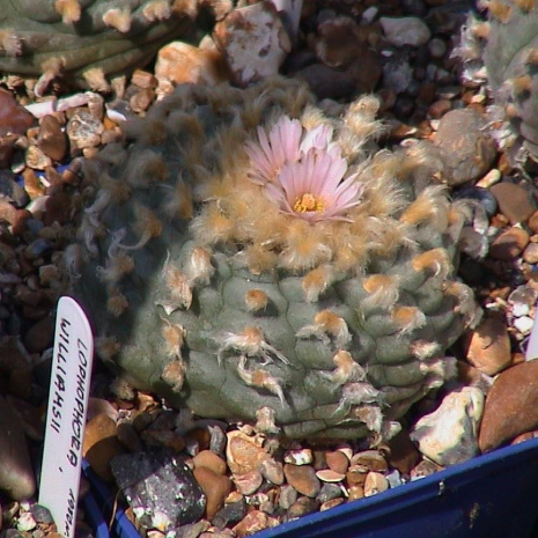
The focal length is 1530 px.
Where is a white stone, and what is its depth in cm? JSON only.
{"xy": [451, 428], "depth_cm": 37.2}
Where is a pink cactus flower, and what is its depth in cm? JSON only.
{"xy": [303, 171], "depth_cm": 34.6}
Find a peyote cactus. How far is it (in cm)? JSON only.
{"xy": [271, 264], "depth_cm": 33.8}
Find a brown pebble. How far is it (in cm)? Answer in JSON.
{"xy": [515, 404], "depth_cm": 37.6}
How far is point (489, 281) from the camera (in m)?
0.42
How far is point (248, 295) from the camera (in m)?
0.34
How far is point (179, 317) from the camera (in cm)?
34.8
